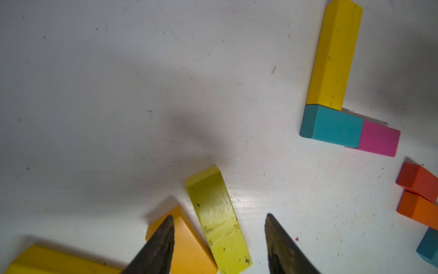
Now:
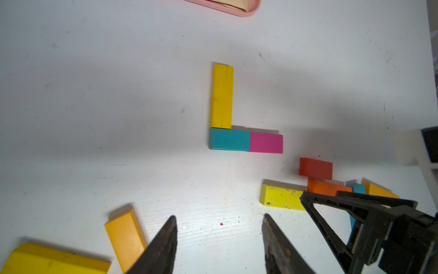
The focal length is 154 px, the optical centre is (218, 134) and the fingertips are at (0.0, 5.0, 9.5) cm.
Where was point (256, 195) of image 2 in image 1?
[343, 206]
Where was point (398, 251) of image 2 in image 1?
out of view
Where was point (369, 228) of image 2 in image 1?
out of view
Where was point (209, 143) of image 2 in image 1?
[303, 128]
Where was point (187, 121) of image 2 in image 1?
[277, 88]
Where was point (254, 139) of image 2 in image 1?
[366, 131]
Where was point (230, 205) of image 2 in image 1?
[311, 216]
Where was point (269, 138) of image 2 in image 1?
[384, 133]
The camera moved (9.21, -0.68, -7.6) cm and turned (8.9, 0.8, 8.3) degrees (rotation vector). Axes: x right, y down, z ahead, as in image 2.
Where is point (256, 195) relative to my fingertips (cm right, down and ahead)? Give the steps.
Match in image 1: (343, 206)
Lens distortion: small
With the camera's turn undone = (343, 206) rotated by (-8.9, -0.8, -8.3) degrees = (361, 216)
Parallax in x = 361 - 256 = 105 px
Pixels from centre = 361 - 218 = 143 px
Depth = (focal length * move right - pixels from centre * move ahead) / parallax = (154 * 9.21 - 143 * (-7.6)) / 105 = (1418.34 - (-1086.8)) / 105 = 2505.14 / 105 = 23.9 cm
Right of the camera ≈ 6.0 cm
Down from the camera ≈ 8.9 cm
From the fingertips = (right, down, depth) - fingertips = (6.0, 8.9, 23.9) - (0.0, 5.0, 9.5) = (6.0, 3.9, 14.4) cm
Between the fingers? no
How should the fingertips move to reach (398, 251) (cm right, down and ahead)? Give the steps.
Match in image 1: out of view, so can't triangulate
Depth ≈ 12.1 cm
Right of the camera ≈ 14.3 cm
Down from the camera ≈ 8.7 cm
From the fingertips = (right, down, depth) - fingertips = (14.3, 8.7, 12.1) - (0.0, 5.0, 9.5) = (14.3, 3.7, 2.6) cm
Between the fingers? no
